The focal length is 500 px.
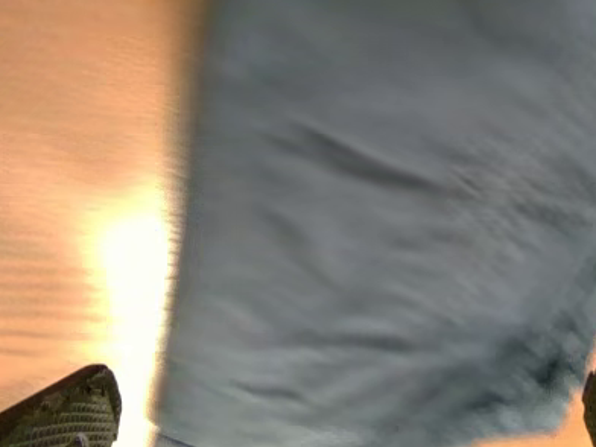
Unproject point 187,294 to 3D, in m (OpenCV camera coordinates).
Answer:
(-0.050, 0.032, 0.235)

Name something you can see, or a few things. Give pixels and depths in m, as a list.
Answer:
- shorts [441,199]: 0.237 m

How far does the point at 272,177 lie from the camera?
8.62 inches

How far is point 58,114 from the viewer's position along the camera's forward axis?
0.642 ft

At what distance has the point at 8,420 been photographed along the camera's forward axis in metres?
0.076

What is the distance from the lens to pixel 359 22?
0.650 feet

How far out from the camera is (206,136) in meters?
0.207

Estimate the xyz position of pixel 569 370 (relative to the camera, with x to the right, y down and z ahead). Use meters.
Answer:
(0.173, 0.094, 0.298)

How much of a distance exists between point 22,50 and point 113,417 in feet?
0.475

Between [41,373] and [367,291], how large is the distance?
6.11 inches

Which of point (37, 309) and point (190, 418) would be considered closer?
point (37, 309)

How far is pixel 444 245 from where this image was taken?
9.73 inches

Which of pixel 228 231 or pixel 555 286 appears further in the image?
pixel 555 286

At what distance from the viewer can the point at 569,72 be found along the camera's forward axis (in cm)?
22.0

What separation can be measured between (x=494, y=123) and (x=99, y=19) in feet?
0.562

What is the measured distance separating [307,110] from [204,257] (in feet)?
0.264

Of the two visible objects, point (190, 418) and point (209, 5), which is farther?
point (190, 418)

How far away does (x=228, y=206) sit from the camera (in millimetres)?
221
